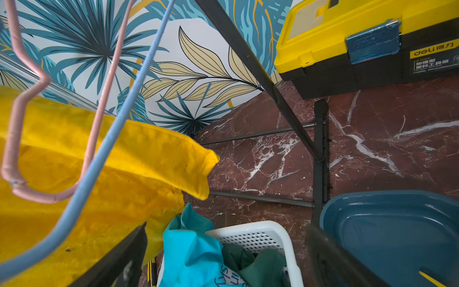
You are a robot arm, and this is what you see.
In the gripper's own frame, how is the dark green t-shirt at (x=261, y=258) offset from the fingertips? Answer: Right: 0.064 meters; down: 0.222 meters; forward: 0.112 meters.
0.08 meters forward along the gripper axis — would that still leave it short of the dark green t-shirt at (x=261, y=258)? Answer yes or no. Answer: Yes.
